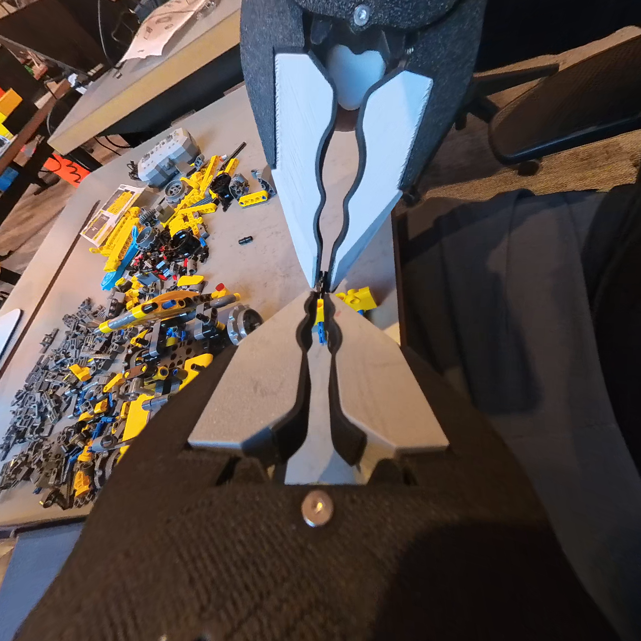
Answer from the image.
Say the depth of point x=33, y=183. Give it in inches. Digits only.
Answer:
150.0
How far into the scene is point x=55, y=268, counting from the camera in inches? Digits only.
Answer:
19.7
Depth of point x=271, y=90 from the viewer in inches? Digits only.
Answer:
4.4
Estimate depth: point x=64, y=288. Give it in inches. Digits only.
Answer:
17.6
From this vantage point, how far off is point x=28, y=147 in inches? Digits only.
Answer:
68.4
